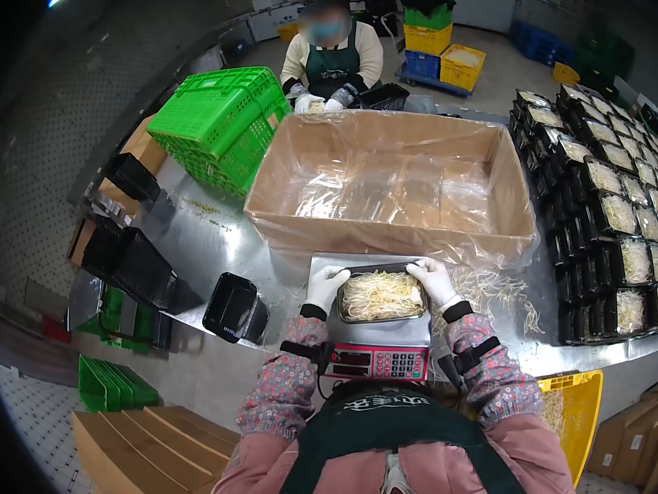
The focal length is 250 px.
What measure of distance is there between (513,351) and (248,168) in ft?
3.23

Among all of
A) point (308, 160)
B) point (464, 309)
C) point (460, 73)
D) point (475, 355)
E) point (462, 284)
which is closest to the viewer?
point (475, 355)

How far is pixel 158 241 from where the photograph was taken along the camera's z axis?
2.994 ft

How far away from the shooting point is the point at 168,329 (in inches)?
58.07

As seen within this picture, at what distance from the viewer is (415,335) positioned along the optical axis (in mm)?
514

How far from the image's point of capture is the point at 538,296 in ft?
1.81

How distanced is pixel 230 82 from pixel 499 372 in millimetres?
992

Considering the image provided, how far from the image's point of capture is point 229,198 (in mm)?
925

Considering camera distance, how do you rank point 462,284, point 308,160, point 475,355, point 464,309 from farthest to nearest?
1. point 308,160
2. point 462,284
3. point 464,309
4. point 475,355

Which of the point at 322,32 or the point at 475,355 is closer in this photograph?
the point at 475,355

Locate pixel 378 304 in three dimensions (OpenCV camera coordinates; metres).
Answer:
(0.098, 0.117, 0.496)

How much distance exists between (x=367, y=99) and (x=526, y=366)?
1045 mm

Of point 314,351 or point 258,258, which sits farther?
point 258,258

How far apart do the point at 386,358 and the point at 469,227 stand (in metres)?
0.45

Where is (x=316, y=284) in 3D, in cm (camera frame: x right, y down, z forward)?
(-2.5, 7.8, 51.8)

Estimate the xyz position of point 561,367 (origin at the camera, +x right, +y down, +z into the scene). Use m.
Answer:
(0.685, 0.376, 0.449)

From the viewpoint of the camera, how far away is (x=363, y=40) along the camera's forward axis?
0.80 meters

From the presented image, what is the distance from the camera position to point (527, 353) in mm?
497

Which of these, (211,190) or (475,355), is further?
(211,190)

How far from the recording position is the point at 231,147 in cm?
68.7

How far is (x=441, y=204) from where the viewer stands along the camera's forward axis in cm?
73.0

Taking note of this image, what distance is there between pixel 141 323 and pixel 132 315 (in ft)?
0.73

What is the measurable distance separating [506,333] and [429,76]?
101.49 inches
